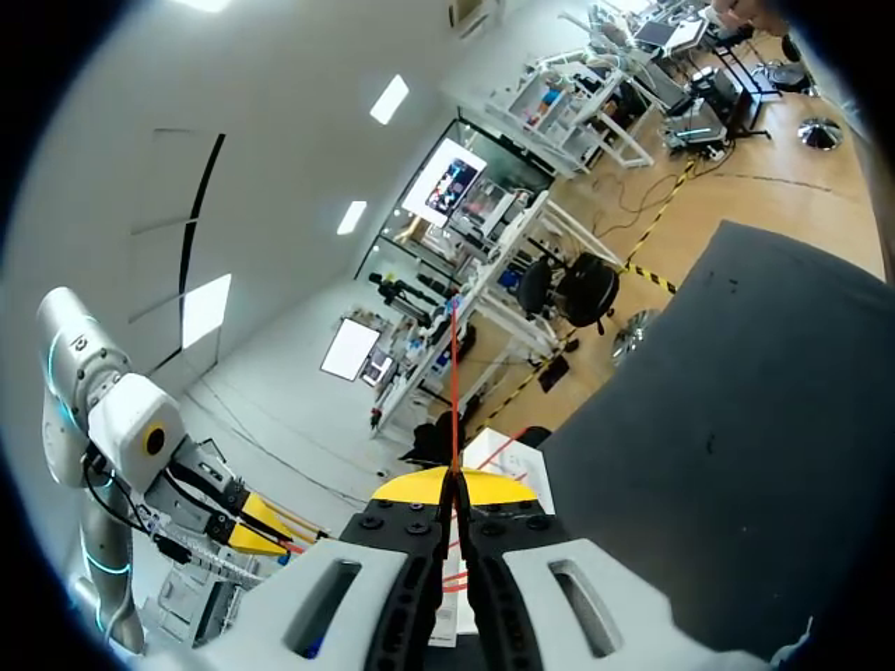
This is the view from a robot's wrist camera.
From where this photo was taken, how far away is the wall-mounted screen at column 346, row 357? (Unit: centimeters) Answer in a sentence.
That's 254 cm.

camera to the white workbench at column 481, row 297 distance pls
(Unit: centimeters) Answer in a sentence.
I'd estimate 185 cm.

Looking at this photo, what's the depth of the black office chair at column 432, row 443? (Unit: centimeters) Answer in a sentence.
The depth is 186 cm.

